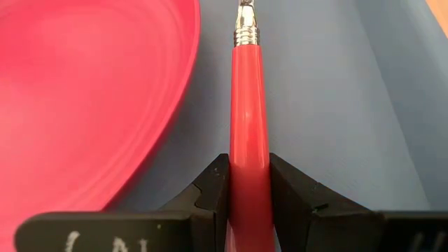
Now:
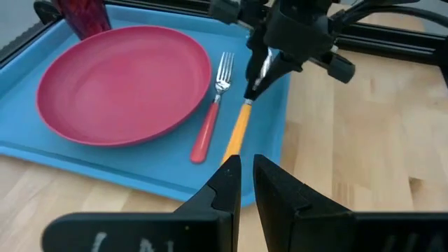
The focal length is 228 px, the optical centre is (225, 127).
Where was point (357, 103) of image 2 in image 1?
out of view
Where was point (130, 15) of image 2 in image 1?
out of view
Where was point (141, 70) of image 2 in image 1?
[26, 31]
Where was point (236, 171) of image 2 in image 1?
on the gripper
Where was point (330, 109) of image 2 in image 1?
out of view
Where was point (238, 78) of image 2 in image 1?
out of view
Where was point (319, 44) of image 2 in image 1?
moved
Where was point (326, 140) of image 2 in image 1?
out of view
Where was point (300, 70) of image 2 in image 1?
out of view
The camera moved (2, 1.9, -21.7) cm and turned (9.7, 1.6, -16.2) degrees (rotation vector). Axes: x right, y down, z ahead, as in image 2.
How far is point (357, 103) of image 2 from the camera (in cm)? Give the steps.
In image 1: out of view, so can't triangulate
Depth: about 35.8 cm
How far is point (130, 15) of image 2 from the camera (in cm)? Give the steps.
In image 1: out of view, so can't triangulate
Depth: about 47.5 cm
